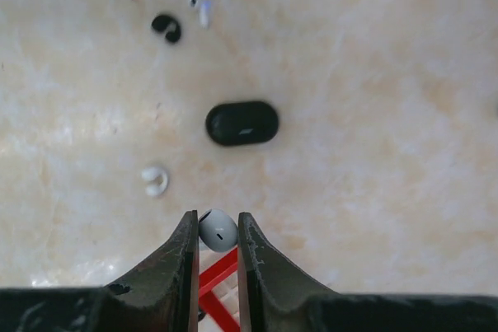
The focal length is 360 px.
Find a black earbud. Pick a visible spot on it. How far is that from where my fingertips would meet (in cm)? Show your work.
Where the fingertips would meet: at (221, 220), depth ≈ 14.9 cm
Black earbud: at (164, 25), depth ≈ 31.1 cm
Forward = object depth - fingertip depth = 31.1 - 14.9 = 16.2 cm
Right of the fingertips ≈ -5.4 cm
Down from the fingertips ≈ -14.9 cm
Straight-line distance = sqrt(forward^2 + right^2 + down^2) = sqrt(16.2^2 + (-5.4)^2 + (-14.9)^2) = 22.7 cm
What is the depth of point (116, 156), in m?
0.321
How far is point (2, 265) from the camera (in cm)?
31.7
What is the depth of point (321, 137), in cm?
34.5
